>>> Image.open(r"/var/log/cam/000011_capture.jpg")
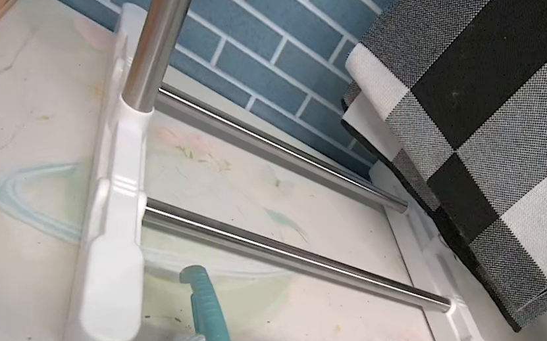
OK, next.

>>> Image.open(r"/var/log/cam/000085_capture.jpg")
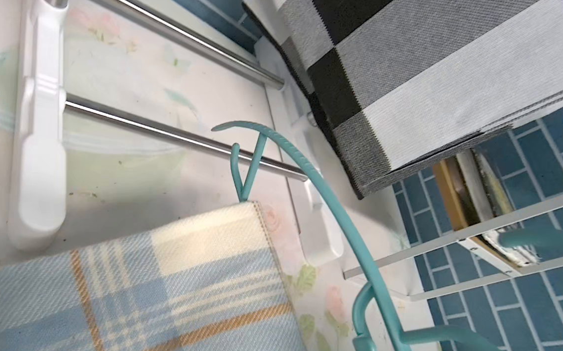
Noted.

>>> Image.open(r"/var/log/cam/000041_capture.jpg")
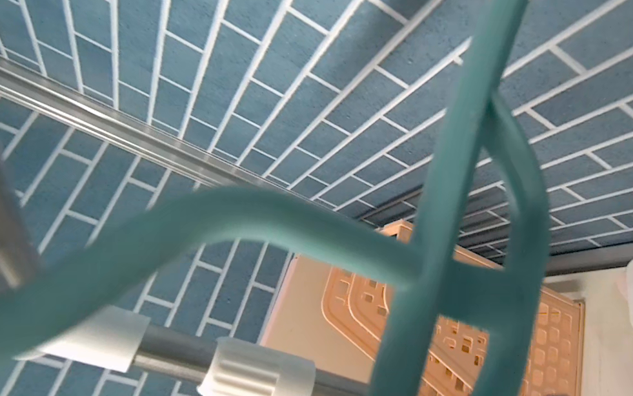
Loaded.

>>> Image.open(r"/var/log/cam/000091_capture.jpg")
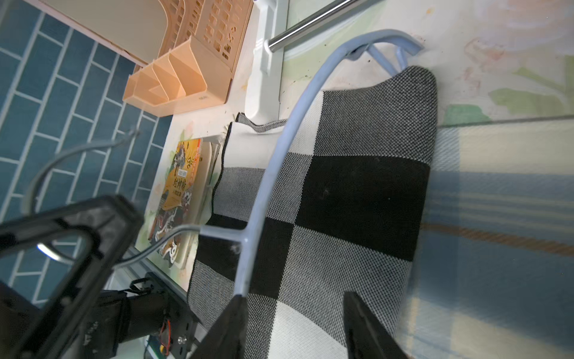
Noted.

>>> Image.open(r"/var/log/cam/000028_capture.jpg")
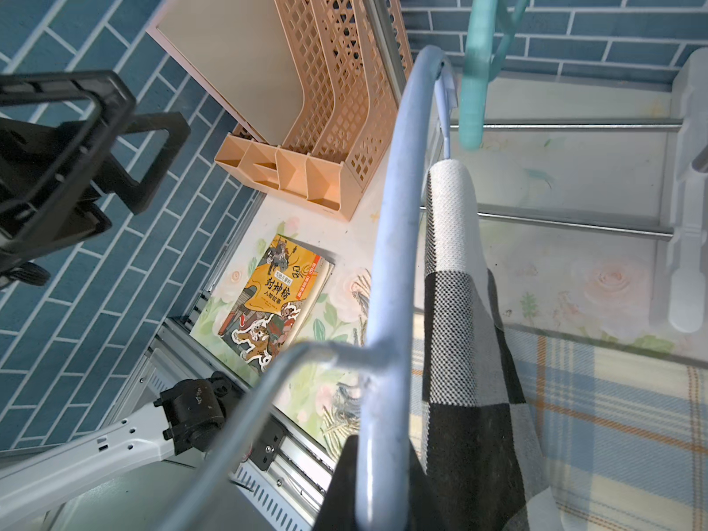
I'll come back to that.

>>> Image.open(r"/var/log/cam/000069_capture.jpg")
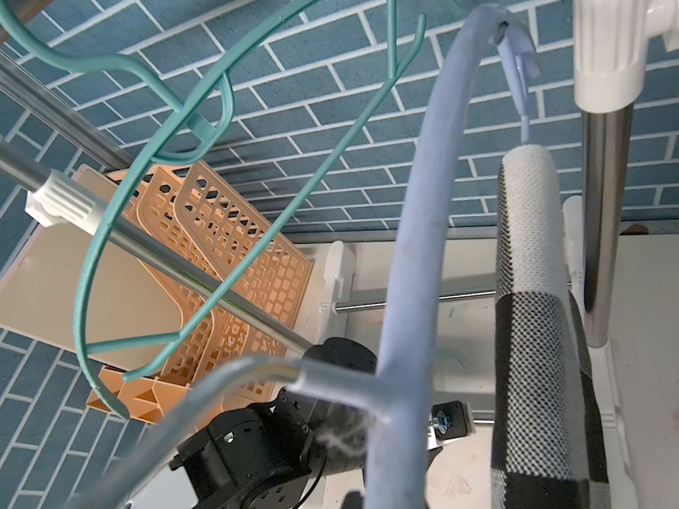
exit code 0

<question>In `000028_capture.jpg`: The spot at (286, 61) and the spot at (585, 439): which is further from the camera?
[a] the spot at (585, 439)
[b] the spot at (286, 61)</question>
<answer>b</answer>
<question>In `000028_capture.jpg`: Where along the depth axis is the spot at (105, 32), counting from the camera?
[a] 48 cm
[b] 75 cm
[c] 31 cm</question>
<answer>a</answer>
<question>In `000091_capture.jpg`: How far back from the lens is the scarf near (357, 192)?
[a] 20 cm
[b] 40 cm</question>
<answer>a</answer>
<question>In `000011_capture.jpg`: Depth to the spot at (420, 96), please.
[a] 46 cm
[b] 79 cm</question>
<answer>a</answer>
